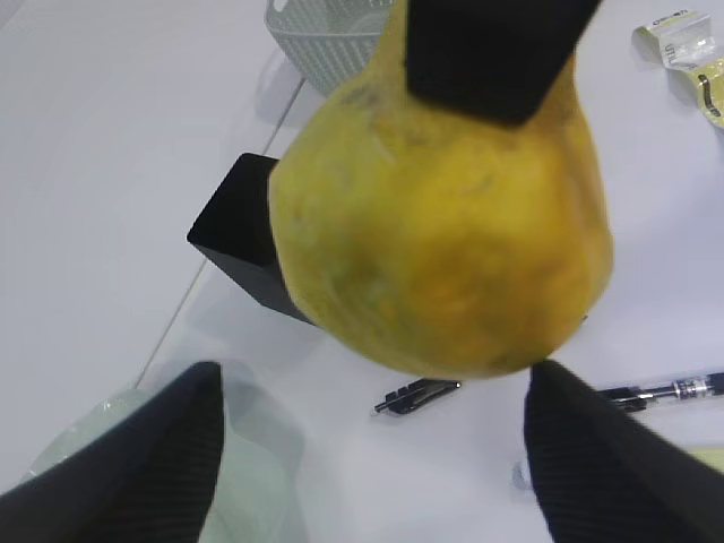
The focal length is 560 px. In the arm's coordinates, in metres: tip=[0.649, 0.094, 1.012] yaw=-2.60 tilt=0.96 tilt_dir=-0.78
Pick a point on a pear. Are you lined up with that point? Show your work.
Pear: at (442, 227)
Going straight down, the gripper lands at: (511, 523)
Offset right in the picture ~ 0.026 m (measured in the arm's xy plane; from this camera angle, the point appears left of the landing spot)
Offset up in the picture ~ 0.010 m
Picture right, in the arm's axes = (cos(yaw), sin(yaw)) = (cos(-2.60), sin(-2.60)) = (-0.857, -0.516)
Picture up, in the arm's axes = (-sin(yaw), cos(yaw)) = (0.516, -0.857)
Move = offset right * picture right + offset up * picture up = 0.026 * (-0.857, -0.516) + 0.010 * (0.516, -0.857) = (-0.017, -0.022) m
Target = tip + move = (0.649, 0.094) + (-0.017, -0.022) = (0.632, 0.072) m
Length of the move = sqrt((-0.017)**2 + (-0.022)**2) = 0.028 m
Lined up (within 0.02 m)? 0.028 >= 0.02, so no
